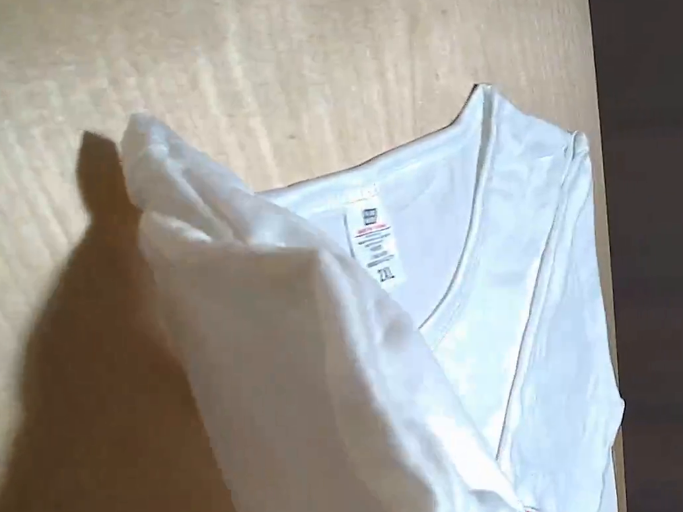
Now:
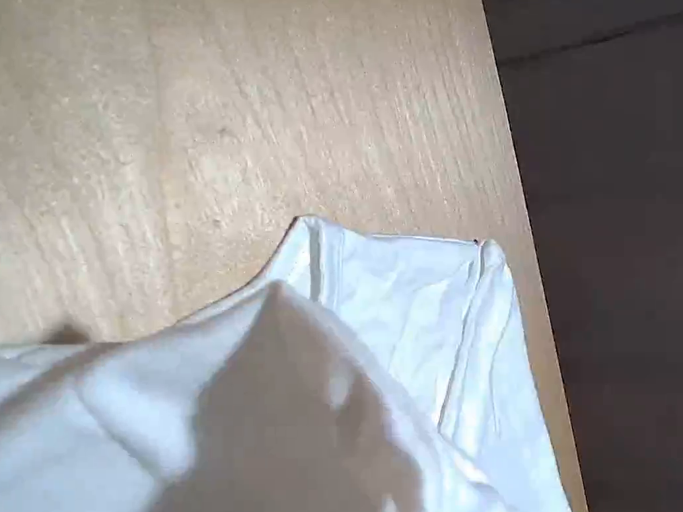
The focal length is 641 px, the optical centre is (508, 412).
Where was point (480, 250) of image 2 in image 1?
[573, 138]
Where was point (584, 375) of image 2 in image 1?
hidden
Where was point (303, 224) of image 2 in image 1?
[480, 88]
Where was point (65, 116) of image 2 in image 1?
out of view
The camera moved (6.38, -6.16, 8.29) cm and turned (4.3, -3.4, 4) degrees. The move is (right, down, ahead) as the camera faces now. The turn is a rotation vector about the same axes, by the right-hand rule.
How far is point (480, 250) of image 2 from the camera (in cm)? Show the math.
In image 1: (573, 138)
Lens distortion: small
Corrected for the turn = (573, 138) rotated by (-4.3, 3.4, -4) degrees = (592, 187)
Shift in x = 592 - 480 = 112 px
Pixels from centre = 592 - 508 = 84 px
Depth = (focal length * move right - pixels from centre * move ahead) / shift = (641 * 6.38 - 84 * 8.29) / 112 = (4089.58 - 696.36) / 112 = 3393.22 / 112 = 30.3 cm
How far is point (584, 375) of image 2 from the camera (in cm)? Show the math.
In image 1: hidden, so can't triangulate
Depth: about 97.7 cm
